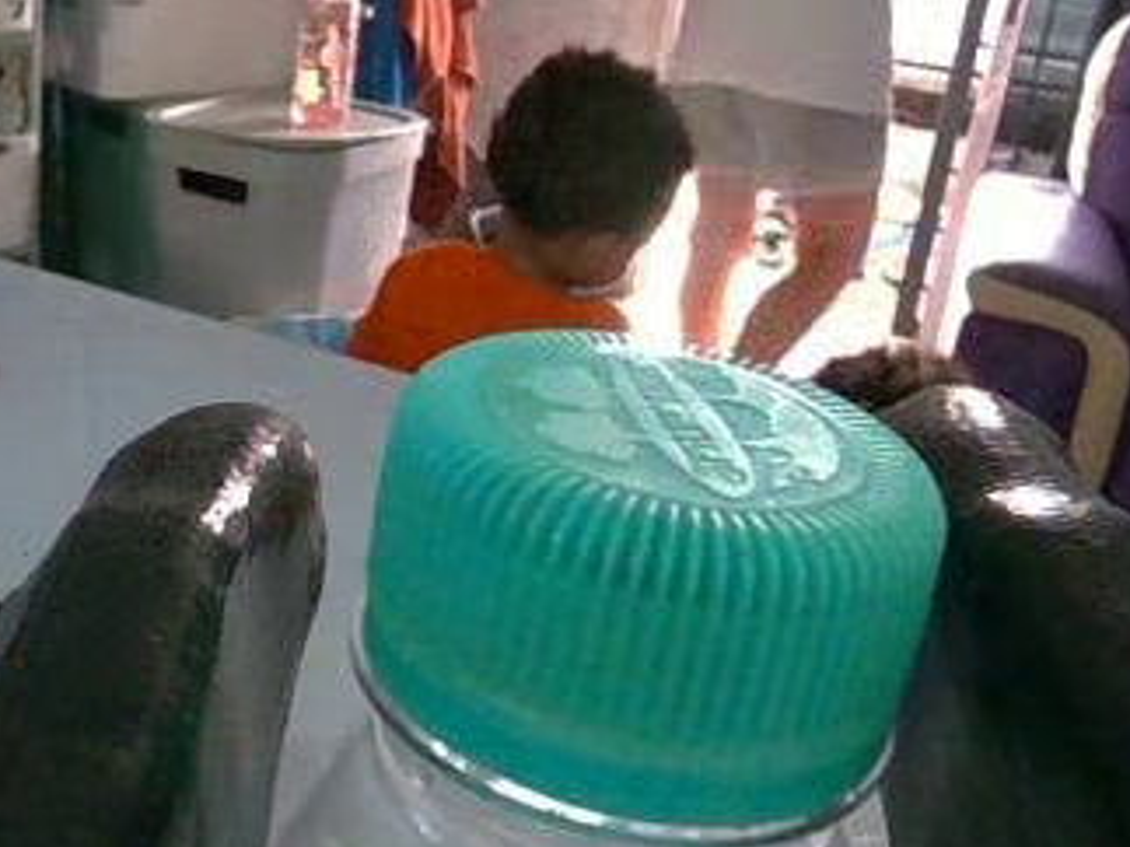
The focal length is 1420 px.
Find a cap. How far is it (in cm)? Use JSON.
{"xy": [652, 565], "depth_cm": 6.9}
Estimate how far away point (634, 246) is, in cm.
120.2
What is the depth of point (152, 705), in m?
0.063
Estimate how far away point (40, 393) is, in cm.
60.6
